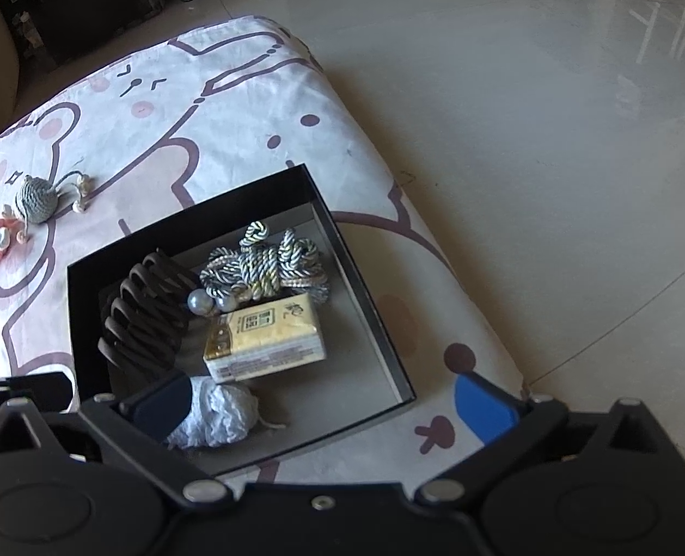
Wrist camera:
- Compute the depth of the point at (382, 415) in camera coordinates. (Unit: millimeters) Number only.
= 224
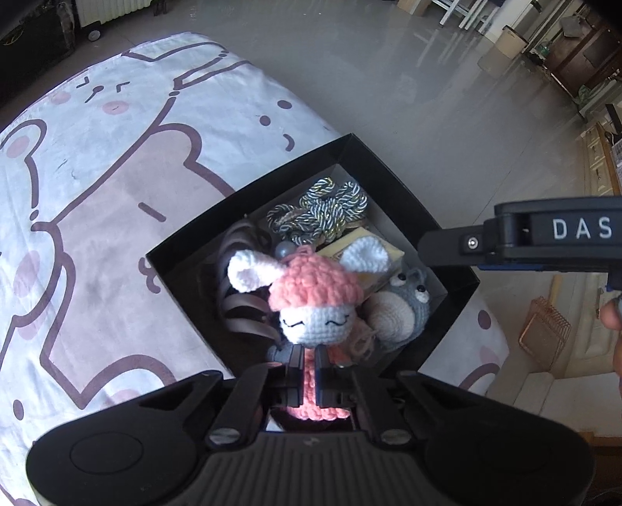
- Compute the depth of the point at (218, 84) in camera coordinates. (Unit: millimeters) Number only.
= 298
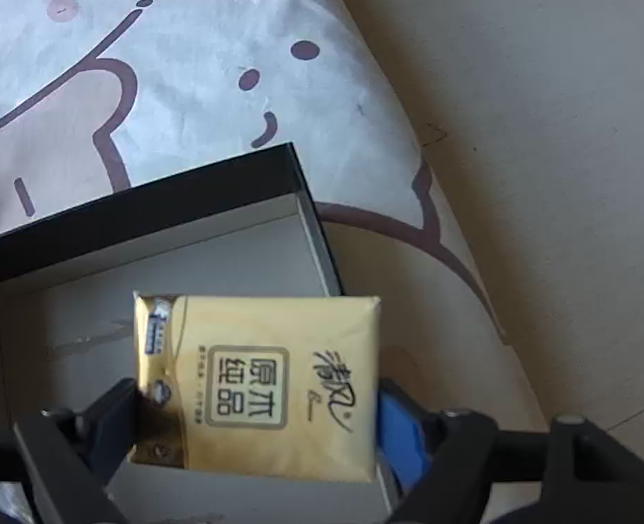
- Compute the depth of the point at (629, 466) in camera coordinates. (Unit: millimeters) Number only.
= 71
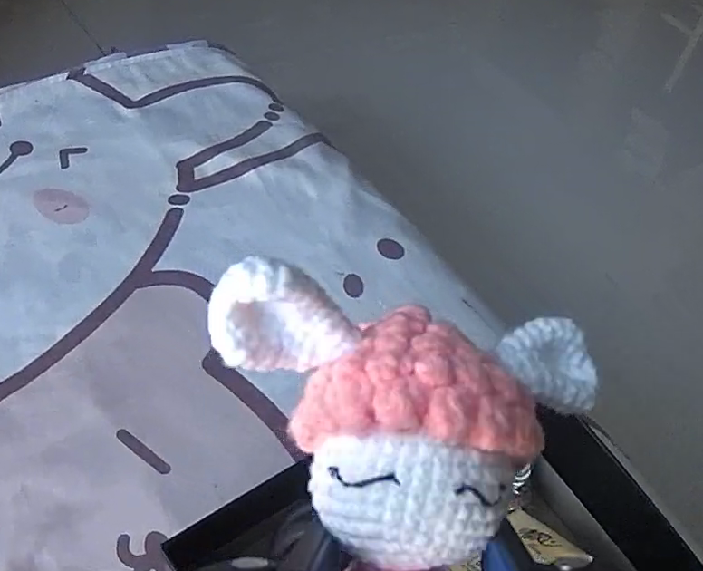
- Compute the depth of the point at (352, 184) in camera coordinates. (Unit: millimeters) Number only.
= 481
